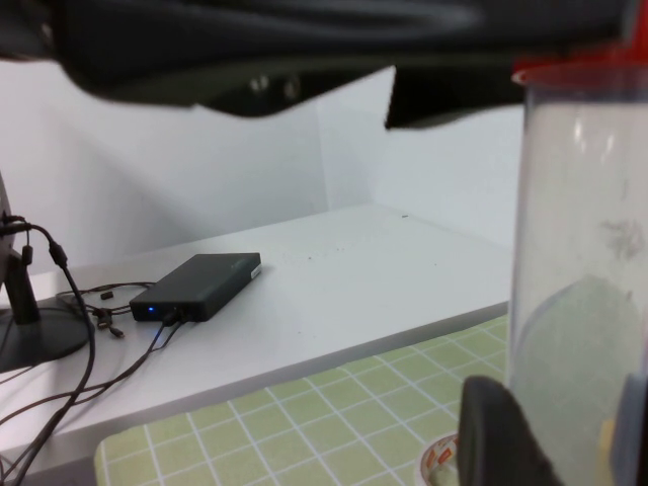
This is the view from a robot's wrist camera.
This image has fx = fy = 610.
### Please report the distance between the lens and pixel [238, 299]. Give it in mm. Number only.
775

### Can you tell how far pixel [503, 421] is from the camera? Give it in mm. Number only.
94

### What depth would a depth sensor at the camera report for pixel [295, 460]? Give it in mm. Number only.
447

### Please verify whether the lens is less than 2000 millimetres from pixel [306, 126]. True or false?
True

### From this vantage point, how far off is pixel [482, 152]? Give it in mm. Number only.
791

